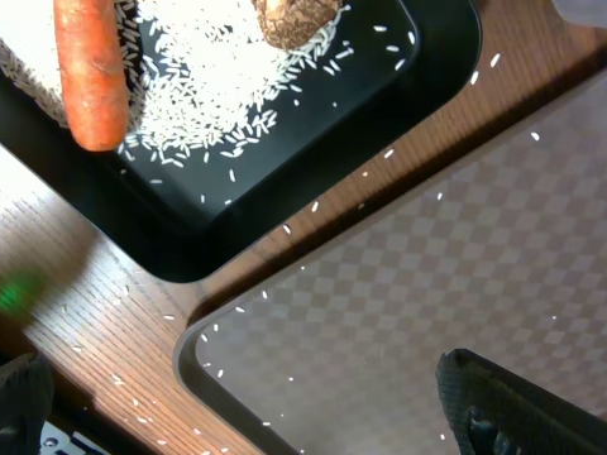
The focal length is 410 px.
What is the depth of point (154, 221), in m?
0.237
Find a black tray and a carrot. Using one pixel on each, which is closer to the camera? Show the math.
Black tray: pixel (182, 235), depth ≈ 24.2 cm
Carrot: pixel (89, 54), depth ≈ 17.4 cm
Depths: 17.4 < 24.2
Closer: carrot
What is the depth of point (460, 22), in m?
0.168
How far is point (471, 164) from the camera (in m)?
0.230
